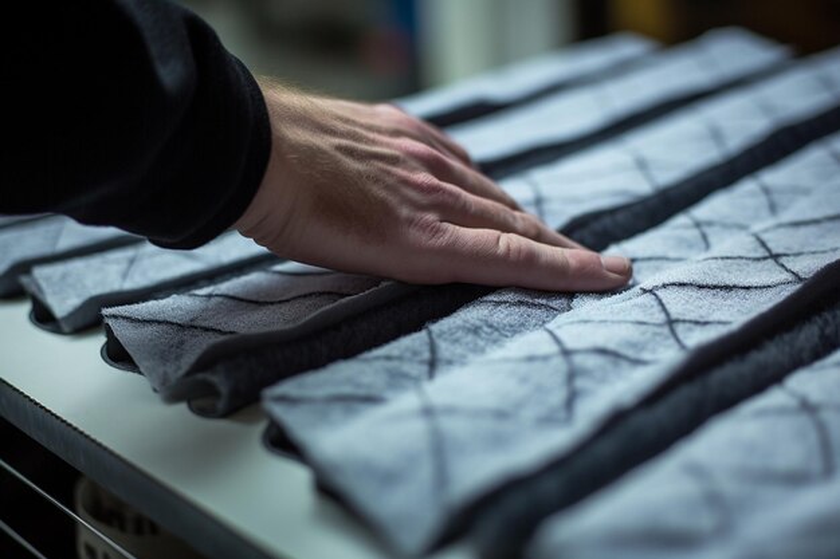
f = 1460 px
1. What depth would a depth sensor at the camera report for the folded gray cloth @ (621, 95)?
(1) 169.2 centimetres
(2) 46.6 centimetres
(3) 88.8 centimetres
3
